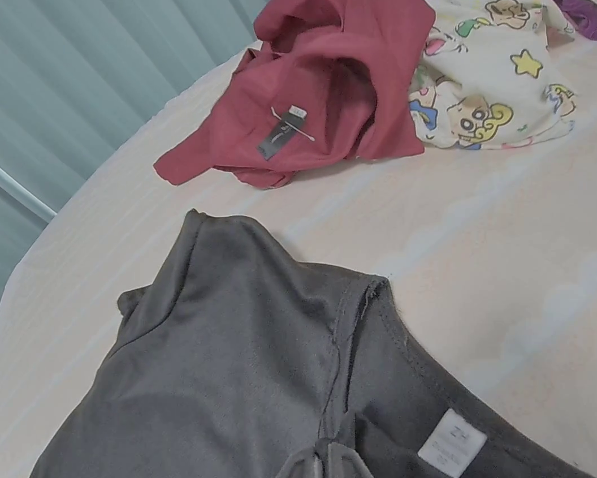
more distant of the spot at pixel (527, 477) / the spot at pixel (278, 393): The spot at pixel (278, 393)
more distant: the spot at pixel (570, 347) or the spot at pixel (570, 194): The spot at pixel (570, 194)
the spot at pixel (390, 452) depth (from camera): 9.6 cm
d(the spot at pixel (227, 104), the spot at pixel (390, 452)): 25.6 cm
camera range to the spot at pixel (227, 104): 23.1 cm
